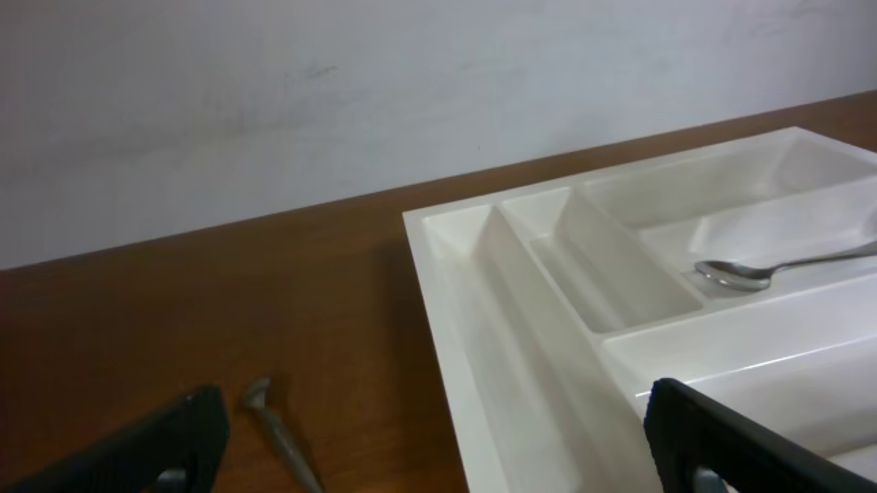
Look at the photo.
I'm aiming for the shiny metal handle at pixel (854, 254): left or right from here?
From what I can see, right.

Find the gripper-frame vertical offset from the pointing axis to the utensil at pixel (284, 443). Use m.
The up/down offset of the utensil at pixel (284, 443) from the tool axis, in gripper coordinates, is 0.17 metres down.

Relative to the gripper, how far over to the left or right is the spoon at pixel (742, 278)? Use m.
Approximately 0.24 metres to the right.

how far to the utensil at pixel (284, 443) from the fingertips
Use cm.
I'd put it at 24 centimetres.

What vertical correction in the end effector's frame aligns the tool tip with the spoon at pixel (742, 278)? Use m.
The up/down move of the end effector in its own frame that lines it up with the spoon at pixel (742, 278) is 0.11 metres down.

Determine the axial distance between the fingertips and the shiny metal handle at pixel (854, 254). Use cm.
Something like 26 centimetres.

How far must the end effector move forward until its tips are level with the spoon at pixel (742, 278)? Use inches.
9 inches along the approach axis.

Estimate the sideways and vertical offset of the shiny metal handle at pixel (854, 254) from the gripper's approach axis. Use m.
The gripper should go 0.35 metres to the right and 0.09 metres down.

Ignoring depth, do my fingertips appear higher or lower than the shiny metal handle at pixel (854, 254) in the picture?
The fingertips are lower in the picture.

